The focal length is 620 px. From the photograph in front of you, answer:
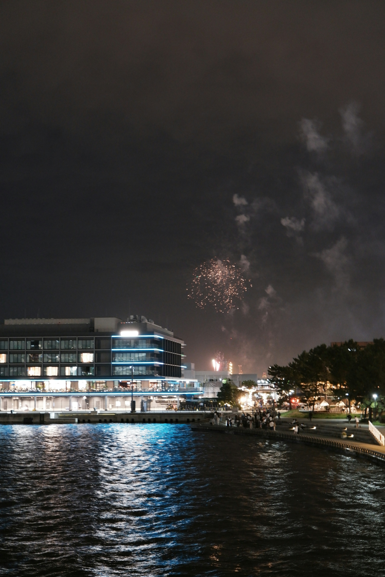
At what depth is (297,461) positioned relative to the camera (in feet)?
181

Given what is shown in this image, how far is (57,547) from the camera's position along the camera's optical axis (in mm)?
29000

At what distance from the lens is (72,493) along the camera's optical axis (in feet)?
142

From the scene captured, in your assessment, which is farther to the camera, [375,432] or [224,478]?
[375,432]

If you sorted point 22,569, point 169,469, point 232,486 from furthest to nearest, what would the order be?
point 169,469 > point 232,486 > point 22,569

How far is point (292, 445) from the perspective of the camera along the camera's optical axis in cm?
6981

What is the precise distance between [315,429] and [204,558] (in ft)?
173

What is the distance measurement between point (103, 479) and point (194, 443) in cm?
2873

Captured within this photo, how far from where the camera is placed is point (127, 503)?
39.1 metres

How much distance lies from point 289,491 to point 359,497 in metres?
5.06

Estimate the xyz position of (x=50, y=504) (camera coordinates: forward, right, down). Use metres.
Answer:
(39.50, -9.11, 13.85)

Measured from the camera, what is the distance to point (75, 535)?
31.2 meters

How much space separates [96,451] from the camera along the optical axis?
225 feet

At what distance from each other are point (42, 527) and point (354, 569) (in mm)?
16756

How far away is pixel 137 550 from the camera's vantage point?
28031 mm

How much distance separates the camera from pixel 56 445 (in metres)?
76.8

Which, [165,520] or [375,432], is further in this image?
[375,432]

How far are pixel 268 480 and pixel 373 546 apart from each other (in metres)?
18.6

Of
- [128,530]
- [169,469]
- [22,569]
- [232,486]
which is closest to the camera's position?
[22,569]

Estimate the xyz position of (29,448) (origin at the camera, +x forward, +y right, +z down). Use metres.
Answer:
(73.25, -19.31, 19.05)

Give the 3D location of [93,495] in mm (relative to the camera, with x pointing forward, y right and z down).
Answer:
(42344, -6767, 14225)

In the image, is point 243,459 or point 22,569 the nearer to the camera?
point 22,569

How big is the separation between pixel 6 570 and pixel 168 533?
27.4 ft
